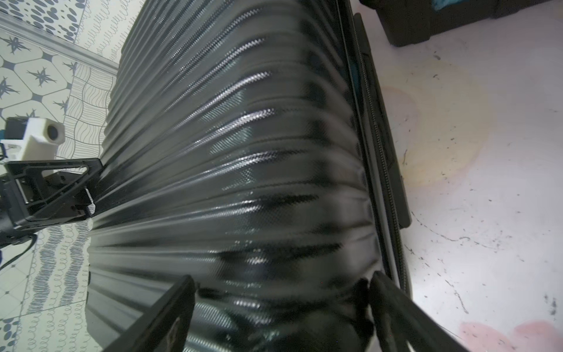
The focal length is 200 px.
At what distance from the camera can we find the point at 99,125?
63.8 cm

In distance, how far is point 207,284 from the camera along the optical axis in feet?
0.317

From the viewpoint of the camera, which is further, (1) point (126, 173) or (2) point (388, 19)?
(2) point (388, 19)

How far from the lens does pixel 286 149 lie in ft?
0.299

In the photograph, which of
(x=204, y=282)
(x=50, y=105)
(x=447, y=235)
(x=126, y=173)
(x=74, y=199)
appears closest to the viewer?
(x=204, y=282)

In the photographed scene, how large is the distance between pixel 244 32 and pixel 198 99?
0.046 m

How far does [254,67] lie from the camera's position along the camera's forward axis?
0.331ft

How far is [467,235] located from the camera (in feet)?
0.660

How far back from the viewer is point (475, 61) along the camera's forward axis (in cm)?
21.5

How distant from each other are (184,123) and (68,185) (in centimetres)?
20.4

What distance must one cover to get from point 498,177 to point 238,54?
261 millimetres

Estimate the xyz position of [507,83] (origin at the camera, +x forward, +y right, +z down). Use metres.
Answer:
(0.198, 0.230, -0.083)

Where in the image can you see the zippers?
(386, 170)

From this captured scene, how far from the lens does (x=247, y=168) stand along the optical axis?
0.307 ft

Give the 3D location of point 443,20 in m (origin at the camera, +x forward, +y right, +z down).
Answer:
(0.215, 0.180, -0.154)

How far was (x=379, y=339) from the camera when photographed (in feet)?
0.283

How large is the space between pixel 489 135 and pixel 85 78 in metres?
0.952

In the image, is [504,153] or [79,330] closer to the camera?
[504,153]
